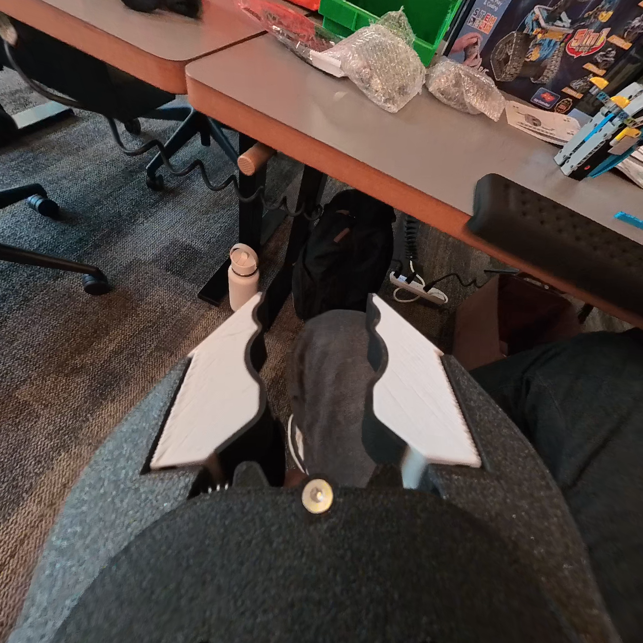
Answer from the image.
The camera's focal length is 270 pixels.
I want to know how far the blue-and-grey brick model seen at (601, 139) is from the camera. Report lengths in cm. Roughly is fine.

40 cm

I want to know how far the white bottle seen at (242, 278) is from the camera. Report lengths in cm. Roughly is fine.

77 cm

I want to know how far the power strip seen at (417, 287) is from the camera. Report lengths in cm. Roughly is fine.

114 cm

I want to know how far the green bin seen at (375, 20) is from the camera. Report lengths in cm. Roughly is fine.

43 cm

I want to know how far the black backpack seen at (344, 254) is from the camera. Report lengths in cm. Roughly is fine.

72 cm

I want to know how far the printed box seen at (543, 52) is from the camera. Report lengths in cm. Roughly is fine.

55 cm

